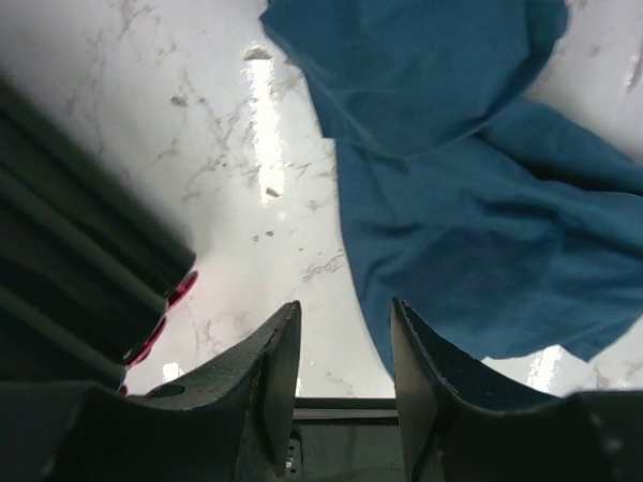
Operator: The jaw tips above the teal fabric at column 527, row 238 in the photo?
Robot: no
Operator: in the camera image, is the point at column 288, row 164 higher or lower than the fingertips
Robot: higher
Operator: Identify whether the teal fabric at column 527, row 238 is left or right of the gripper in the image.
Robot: right
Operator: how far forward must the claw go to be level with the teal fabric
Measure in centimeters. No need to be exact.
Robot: 11 centimetres
